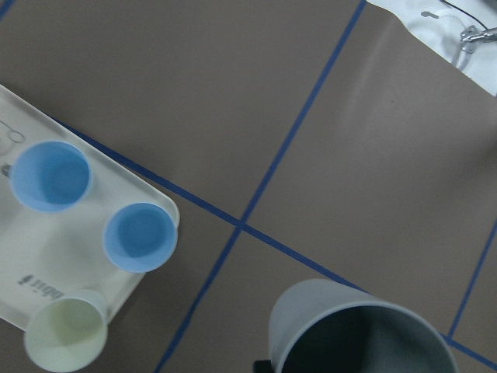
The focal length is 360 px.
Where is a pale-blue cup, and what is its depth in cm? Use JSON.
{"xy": [140, 233], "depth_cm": 46.4}
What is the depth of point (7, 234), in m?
0.43
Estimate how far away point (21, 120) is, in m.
0.44
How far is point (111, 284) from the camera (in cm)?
45.5
